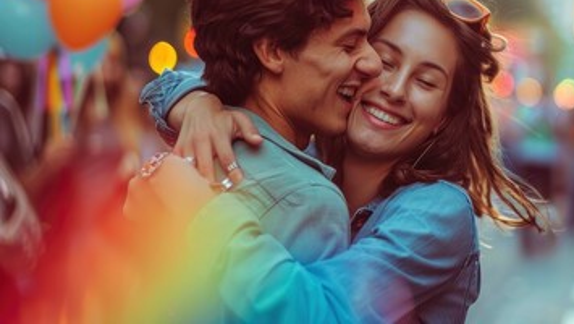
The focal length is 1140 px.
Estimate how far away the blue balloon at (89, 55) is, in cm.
691.4
